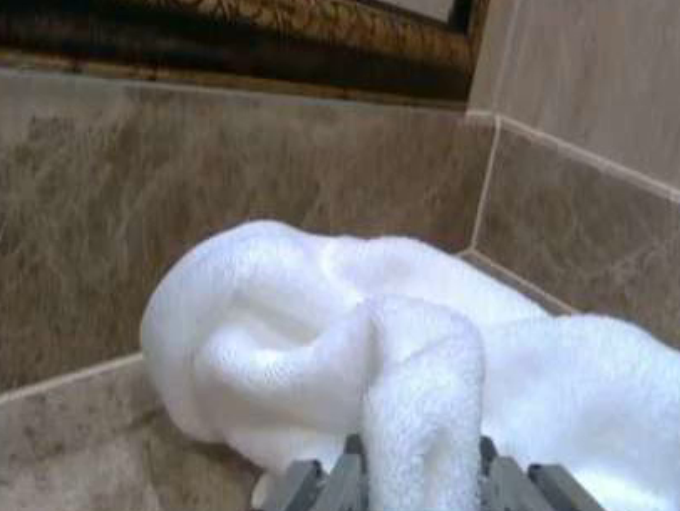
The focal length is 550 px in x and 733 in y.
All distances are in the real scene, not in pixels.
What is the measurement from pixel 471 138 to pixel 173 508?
0.39 meters

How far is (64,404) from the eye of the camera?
0.841 feet

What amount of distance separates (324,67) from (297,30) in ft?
0.10

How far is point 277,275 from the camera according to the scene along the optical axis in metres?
0.24

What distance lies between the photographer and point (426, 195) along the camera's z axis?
483 millimetres

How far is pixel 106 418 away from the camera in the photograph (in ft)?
0.84

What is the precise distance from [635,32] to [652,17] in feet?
0.05

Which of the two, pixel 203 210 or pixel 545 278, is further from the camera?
pixel 545 278

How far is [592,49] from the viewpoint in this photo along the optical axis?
51.1 cm

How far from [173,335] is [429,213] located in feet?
0.98

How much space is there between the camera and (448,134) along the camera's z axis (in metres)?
0.49

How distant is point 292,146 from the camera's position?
1.140ft

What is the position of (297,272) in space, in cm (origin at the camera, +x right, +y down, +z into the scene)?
(-1.8, 0.5, 24.0)

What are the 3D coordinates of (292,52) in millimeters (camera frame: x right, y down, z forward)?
(-28, -92, 335)

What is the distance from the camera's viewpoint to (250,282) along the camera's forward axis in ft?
0.79

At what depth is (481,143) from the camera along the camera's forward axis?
0.54 metres

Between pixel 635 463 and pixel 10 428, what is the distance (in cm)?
24.7

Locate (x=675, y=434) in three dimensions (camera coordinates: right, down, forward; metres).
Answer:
(0.119, 0.048, 0.182)

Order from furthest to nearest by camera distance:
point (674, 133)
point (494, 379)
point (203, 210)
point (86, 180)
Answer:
point (674, 133)
point (203, 210)
point (86, 180)
point (494, 379)

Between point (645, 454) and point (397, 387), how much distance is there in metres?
0.09

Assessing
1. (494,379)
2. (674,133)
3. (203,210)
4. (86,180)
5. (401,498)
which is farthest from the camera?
(674,133)

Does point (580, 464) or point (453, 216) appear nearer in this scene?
point (580, 464)

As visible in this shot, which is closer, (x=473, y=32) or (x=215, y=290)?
(x=215, y=290)
